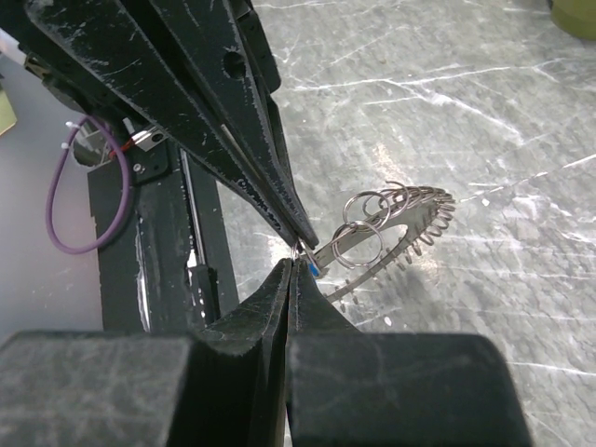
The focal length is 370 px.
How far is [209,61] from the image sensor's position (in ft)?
0.39

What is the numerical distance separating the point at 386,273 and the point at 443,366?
31.7 centimetres

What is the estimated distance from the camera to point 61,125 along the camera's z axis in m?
0.51

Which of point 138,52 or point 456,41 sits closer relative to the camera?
point 138,52

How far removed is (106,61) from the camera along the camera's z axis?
107mm

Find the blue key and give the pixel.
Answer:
(315, 271)

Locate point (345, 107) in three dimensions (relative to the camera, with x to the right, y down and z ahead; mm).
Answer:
(45, -127, 408)

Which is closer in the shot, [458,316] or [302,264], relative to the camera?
[302,264]

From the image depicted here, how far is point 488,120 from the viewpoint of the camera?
14.28 inches

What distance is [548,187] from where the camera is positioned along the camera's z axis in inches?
12.95

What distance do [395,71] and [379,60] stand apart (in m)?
0.03

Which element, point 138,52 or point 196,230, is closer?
point 138,52

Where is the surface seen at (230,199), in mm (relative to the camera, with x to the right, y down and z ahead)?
(-83, -24, 407)

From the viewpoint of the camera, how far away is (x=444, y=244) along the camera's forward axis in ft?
1.10

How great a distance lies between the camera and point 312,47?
1.469 feet

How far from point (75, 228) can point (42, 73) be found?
0.18m

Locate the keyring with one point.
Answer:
(372, 219)

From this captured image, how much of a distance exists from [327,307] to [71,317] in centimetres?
42.0

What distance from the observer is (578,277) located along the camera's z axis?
301mm
